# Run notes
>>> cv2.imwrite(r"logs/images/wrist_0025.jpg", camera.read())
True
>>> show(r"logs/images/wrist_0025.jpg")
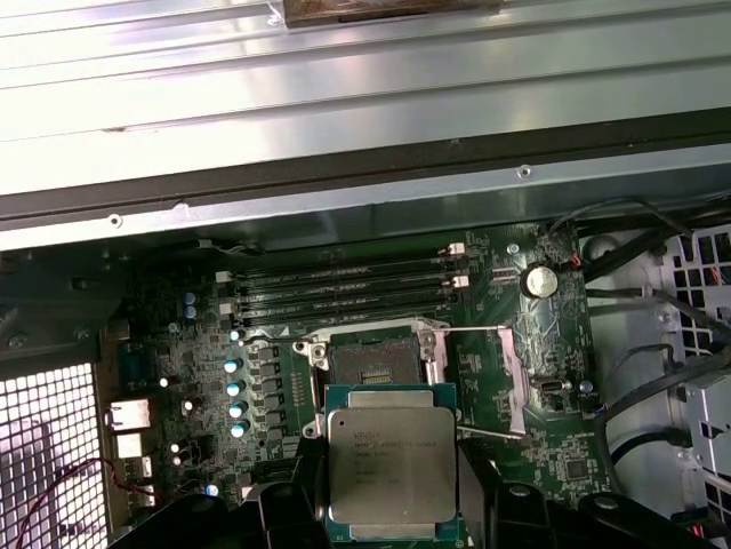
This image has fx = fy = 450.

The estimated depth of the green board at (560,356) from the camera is 11.6 in.
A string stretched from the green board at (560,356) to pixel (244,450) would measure 8.5 in.
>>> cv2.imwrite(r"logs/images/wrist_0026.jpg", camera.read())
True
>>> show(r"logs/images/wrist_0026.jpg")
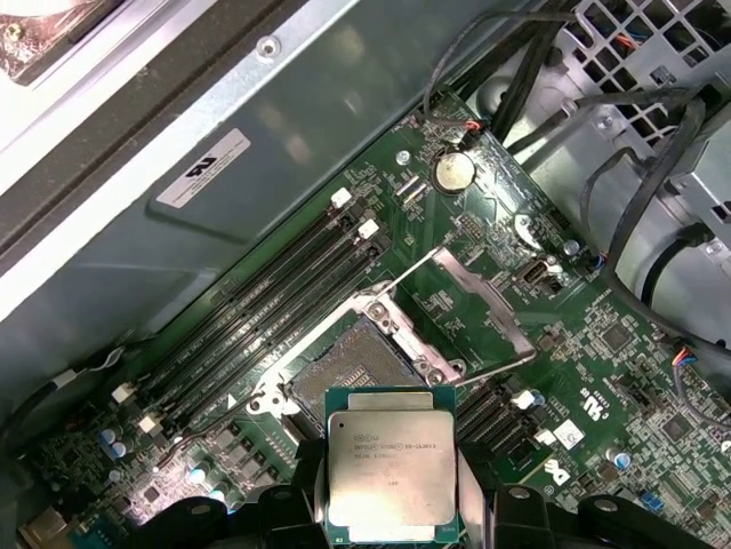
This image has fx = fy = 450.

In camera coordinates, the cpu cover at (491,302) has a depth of 9.4 in.
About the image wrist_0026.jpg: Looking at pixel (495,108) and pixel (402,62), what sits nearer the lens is pixel (402,62).
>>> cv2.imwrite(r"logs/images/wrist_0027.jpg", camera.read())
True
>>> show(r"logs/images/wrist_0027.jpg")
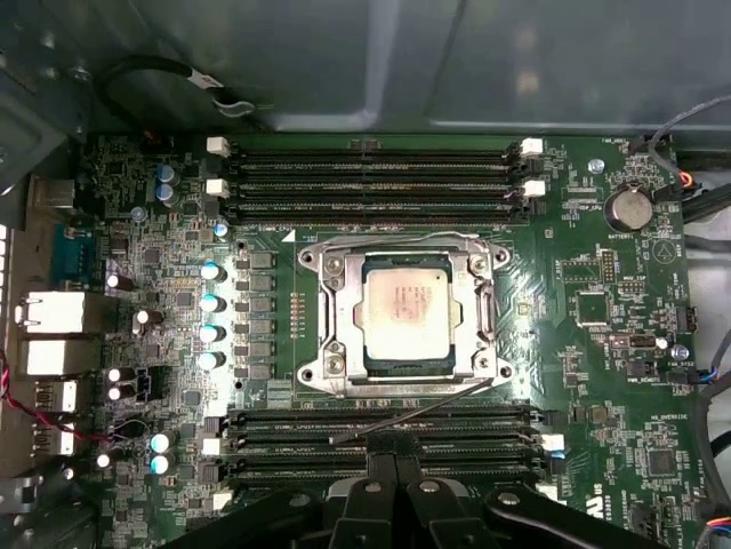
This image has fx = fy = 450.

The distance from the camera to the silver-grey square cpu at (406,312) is 8.3 in.
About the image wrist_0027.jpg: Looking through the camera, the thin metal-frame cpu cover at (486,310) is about 8.4 in away.
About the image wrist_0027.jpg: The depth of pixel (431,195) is 8.8 in.
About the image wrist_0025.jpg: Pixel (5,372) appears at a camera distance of 7.9 in.
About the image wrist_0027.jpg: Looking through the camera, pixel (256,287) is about 8.2 in away.
